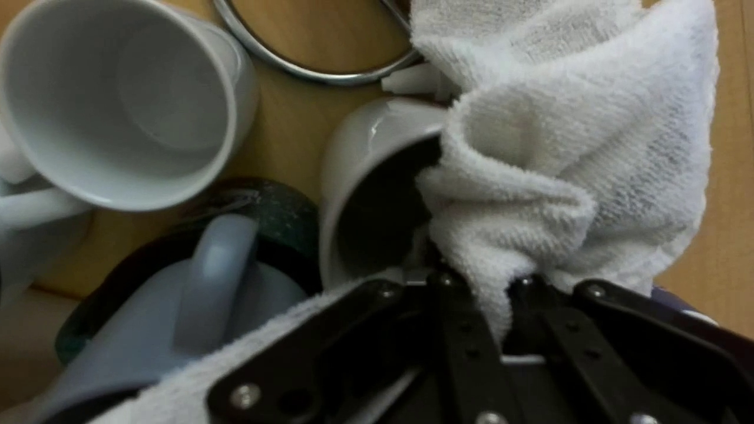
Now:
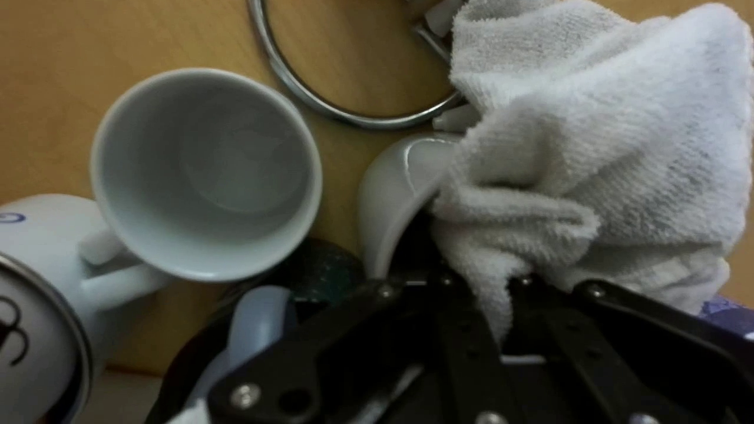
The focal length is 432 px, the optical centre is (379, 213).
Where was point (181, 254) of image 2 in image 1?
[96, 181]
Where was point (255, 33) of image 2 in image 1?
out of view
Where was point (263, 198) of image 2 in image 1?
[203, 139]
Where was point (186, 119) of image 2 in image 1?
[125, 48]
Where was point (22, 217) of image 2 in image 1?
out of view
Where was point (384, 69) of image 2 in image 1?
[338, 21]
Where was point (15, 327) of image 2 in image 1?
out of view
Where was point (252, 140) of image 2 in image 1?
[195, 78]
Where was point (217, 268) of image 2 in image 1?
[129, 198]
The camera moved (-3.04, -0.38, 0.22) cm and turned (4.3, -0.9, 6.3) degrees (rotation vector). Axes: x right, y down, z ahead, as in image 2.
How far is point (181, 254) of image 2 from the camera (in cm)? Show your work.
Same point in image 1: (96, 181)
Lens distortion: small
With the camera's turn undone = (96, 181) rotated by (-4.3, 0.9, -6.3) degrees = (106, 244)
Parallax in x = 106 − 181 = -75 px
Pixels from centre = 106 − 379 = -273 px
Depth = (focal length × move right − pixels from centre × move ahead) ÷ parallax = (432 × (-3.04) − (-273) × 0.22) ÷ (-75) = (-1313.28 − (-60.06)) ÷ (-75) = -1253.22 ÷ (-75) = 16.7 cm
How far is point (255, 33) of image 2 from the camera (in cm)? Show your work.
Same point in image 1: out of view, so can't triangulate
Estimated depth ≈ 21.7 cm
